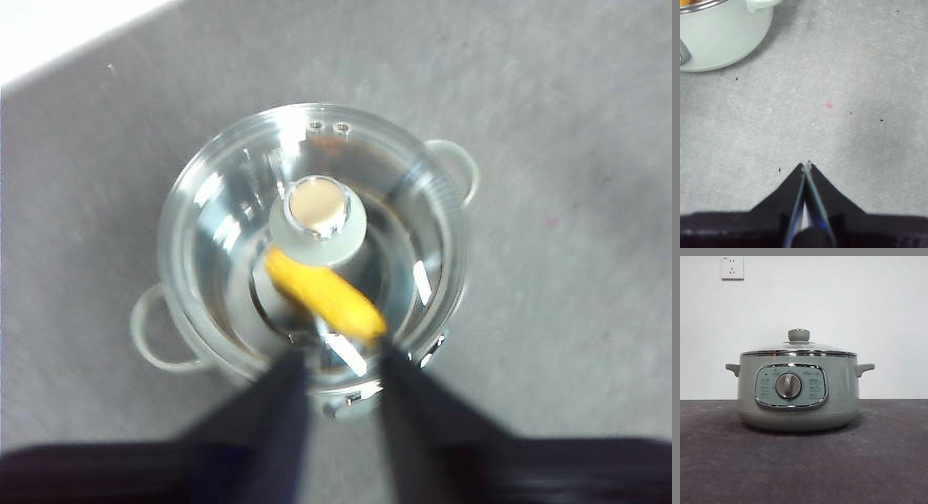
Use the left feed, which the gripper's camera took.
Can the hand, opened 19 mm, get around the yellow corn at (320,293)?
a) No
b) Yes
a
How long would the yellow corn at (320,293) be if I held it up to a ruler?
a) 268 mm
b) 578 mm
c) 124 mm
c
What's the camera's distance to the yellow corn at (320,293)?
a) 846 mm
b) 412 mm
b
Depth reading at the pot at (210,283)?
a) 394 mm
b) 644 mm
a
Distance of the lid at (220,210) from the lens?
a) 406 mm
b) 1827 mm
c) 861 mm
a
